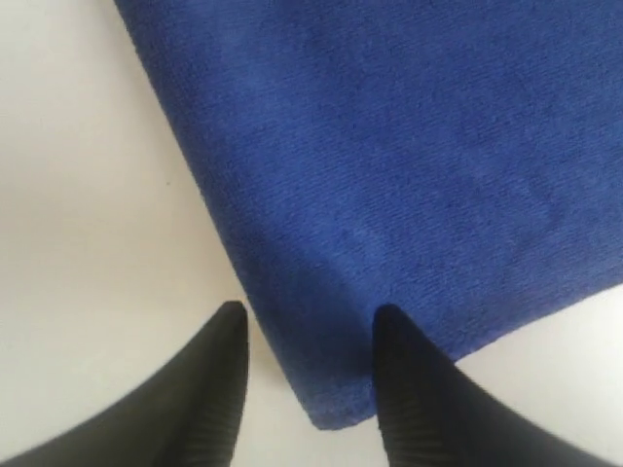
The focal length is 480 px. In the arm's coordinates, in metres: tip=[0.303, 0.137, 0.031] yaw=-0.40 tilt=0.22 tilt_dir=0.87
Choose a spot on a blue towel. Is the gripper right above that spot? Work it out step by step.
Blue towel: at (416, 155)
Spot straight below the gripper: (307, 337)
Gap right in the image ~ 0.029 m
Gap up in the image ~ 0.047 m
Image right, in the arm's axes = (cos(yaw), sin(yaw)) = (cos(-0.40), sin(-0.40)) = (0.921, -0.389)
Image up, in the arm's axes = (-sin(yaw), cos(yaw)) = (0.389, 0.921)
Move = gap right * image right + gap up * image up = 0.029 * (0.921, -0.389) + 0.047 * (0.389, 0.921) = (0.045, 0.032) m
Target = tip + move = (0.303, 0.137) + (0.045, 0.032) = (0.348, 0.169) m
Length of the move = sqrt(0.045**2 + 0.032**2) = 0.055 m
Lined up (within 0.02 m)? 0.055 >= 0.02, so no
